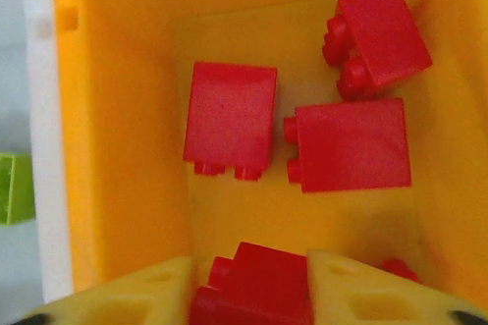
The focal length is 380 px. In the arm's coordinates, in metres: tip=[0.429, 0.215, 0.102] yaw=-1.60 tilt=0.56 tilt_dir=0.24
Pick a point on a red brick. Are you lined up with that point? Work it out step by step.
Red brick: pixel (251, 297)
Where the gripper would land: (250, 272)
Gap right in the picture ≈ 0.001 m
Gap up in the picture ≈ -0.003 m
Picture right, in the arm's axes = (cos(yaw), sin(yaw)) = (cos(-1.60), sin(-1.60)) = (-0.029, -1.000)
Picture up, in the arm's axes = (-sin(yaw), cos(yaw)) = (1.000, -0.029)
Move = gap right × picture right + gap up × picture up = 0.001 × (-0.029, -1.000) + (-0.003) × (1.000, -0.029) = (-0.003, -0.001) m
Goal = tip + move = (0.429, 0.215) + (-0.003, -0.001) = (0.426, 0.214) m
Distance to move = √((-0.003)² + (-0.001)²) = 0.003 m
Lined up (within 0.02 m)? 0.003 < 0.02, so yes
